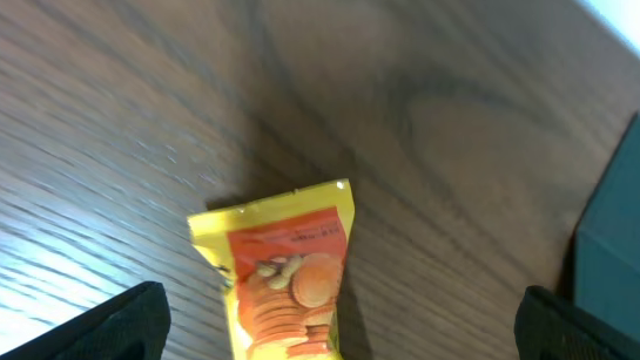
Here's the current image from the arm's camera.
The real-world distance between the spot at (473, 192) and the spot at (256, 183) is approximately 11.1 centimeters.
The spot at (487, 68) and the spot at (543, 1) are 5.1 centimeters apart.
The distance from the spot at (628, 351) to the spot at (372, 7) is 16.1 centimeters.
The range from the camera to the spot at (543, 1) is 19.5 centimeters.
